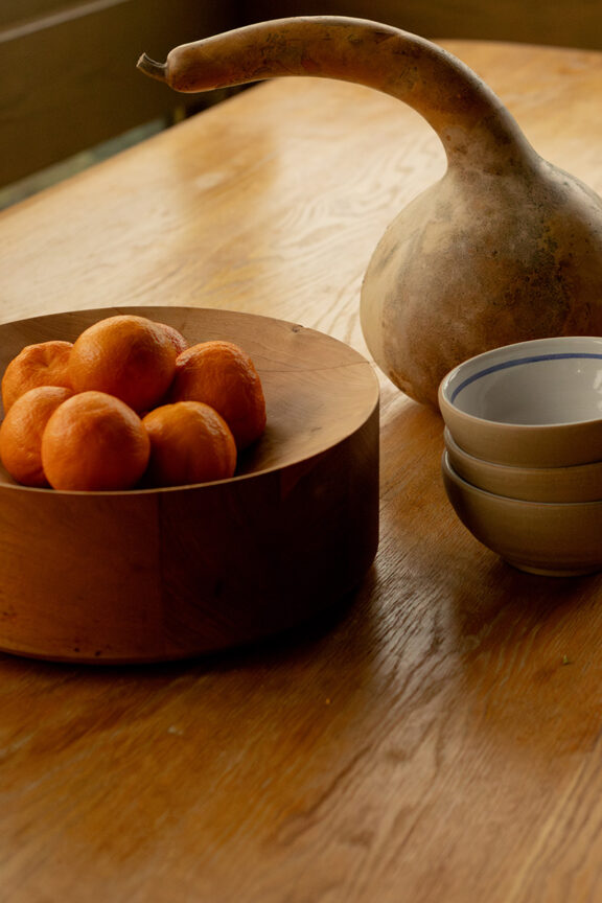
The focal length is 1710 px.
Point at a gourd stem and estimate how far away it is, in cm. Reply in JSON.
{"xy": [367, 66], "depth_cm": 123.5}
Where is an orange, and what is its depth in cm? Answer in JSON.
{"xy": [124, 360], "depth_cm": 106.9}
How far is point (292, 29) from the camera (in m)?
1.20
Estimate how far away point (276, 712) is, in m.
1.01
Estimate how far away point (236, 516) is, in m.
1.00
